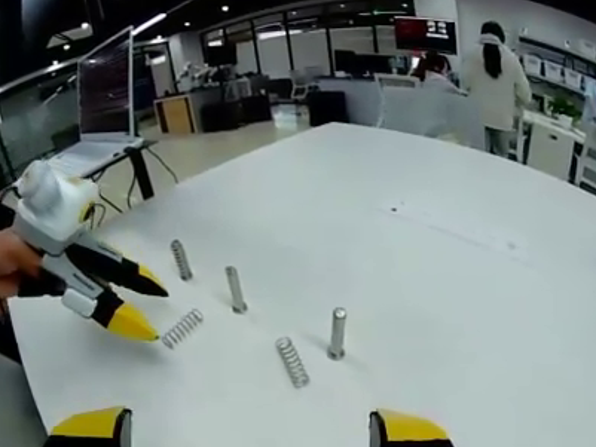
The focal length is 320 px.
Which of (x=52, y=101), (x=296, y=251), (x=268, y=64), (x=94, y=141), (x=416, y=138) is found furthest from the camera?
(x=268, y=64)

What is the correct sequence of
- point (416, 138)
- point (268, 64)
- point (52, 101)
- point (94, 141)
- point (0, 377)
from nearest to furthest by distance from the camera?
1. point (0, 377)
2. point (94, 141)
3. point (416, 138)
4. point (52, 101)
5. point (268, 64)

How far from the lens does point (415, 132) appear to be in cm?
121.5

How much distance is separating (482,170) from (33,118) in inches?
255.27

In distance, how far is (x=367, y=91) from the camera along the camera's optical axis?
4.334m

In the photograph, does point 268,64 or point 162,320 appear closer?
point 162,320

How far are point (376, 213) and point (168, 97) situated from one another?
17.037ft

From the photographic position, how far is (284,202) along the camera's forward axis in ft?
1.926

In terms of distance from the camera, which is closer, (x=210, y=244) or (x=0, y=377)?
(x=0, y=377)

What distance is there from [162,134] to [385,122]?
189.69 inches

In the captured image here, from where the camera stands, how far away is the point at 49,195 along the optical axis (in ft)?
0.673

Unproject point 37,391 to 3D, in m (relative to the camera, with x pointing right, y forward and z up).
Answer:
(-0.290, 0.226, -0.180)

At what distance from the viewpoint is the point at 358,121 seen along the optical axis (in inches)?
180.28

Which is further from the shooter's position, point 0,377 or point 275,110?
point 275,110

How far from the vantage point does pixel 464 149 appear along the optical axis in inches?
36.00

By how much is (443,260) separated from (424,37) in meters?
3.194

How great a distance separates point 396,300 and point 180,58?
675.7cm

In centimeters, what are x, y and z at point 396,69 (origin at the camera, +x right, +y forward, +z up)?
(182.1, 497.7, 279.0)

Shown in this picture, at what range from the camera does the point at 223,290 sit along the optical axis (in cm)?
37.6

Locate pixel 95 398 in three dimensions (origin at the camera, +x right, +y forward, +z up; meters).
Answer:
(-0.199, 0.230, -0.171)

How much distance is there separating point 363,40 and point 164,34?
3.868 m

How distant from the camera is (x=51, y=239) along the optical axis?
0.214m

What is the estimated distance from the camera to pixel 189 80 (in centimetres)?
483.9
